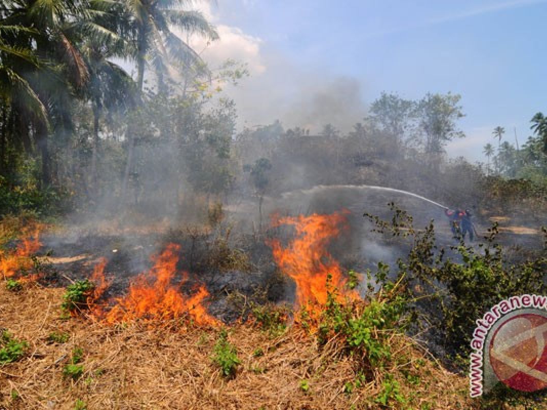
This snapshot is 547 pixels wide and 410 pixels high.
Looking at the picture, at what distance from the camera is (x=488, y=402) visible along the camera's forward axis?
12.0ft

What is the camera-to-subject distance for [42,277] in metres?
6.64

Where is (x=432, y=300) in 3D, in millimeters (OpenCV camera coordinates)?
(2942, 1769, 5830)

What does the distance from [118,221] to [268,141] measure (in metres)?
15.7

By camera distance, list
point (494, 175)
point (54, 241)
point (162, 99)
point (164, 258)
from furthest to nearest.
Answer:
point (494, 175) > point (162, 99) > point (54, 241) > point (164, 258)

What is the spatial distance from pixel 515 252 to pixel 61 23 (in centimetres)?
1965

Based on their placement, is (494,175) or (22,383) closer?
(22,383)

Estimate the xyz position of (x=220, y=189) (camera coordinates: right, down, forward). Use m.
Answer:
(-2.92, -0.87, 17.76)

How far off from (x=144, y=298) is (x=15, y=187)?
12121 millimetres

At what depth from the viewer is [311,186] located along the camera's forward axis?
79.4ft

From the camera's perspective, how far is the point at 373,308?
13.6 feet

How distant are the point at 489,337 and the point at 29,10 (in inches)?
705

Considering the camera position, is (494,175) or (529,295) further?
(494,175)

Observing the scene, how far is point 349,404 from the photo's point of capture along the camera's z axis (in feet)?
11.5

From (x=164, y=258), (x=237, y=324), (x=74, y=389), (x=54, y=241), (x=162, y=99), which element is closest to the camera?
(x=74, y=389)

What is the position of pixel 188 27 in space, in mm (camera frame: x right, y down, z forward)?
(-4462, -9333, 16861)

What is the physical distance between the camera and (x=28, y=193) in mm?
13249

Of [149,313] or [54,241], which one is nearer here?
[149,313]

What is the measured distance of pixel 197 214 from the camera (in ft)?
50.0

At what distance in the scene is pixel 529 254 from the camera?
982 cm

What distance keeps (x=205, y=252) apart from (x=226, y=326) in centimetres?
314

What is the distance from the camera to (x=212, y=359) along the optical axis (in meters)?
4.20

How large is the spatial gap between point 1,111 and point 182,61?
8.73m
